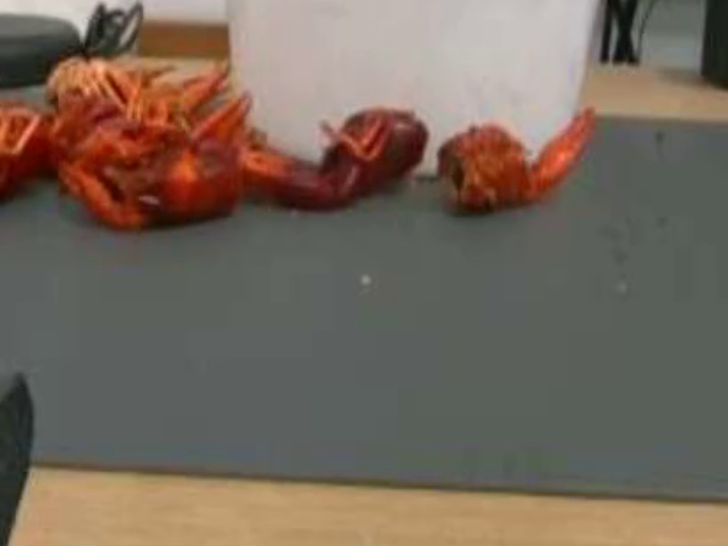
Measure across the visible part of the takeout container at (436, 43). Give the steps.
Real span ≈ 17.7 cm
Edges: (231, 32), (589, 52)
Apparent span = √((589 - 231)² + (52 - 32)²) = 359 px
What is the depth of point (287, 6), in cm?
40.3
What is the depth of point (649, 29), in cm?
248.6
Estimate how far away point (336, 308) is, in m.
0.279
